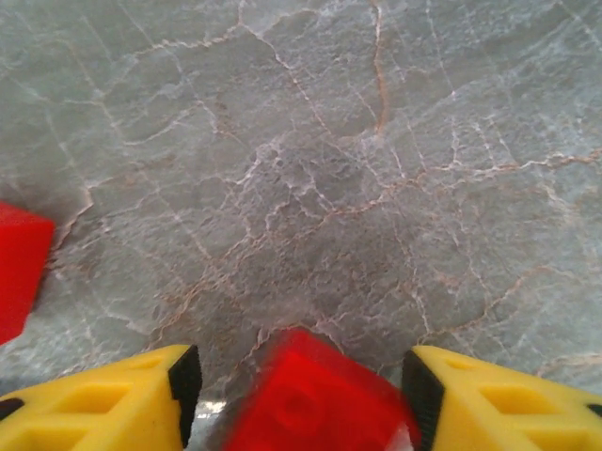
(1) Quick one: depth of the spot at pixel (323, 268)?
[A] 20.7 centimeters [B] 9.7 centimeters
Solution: B
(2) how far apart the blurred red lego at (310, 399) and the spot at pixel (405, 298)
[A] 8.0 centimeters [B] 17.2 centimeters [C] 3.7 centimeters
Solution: C
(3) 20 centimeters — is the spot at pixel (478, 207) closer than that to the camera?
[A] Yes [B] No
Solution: A
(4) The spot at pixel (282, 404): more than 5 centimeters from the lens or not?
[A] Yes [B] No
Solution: A
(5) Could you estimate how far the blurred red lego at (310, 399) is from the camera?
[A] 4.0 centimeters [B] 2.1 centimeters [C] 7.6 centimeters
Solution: C
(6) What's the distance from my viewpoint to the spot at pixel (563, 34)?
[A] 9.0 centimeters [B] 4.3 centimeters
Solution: A
